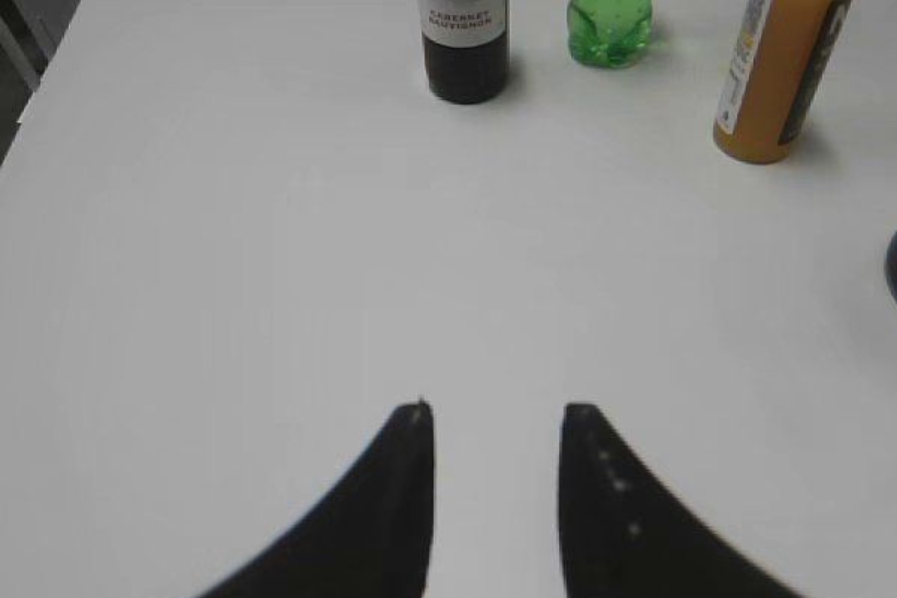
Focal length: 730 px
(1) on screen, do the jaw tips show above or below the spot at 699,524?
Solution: Above.
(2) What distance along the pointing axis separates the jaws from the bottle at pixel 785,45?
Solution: 33.8 centimetres.
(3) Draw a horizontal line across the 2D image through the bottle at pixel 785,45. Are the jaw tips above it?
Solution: No.
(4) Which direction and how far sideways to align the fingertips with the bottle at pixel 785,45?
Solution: 16.8 centimetres right.
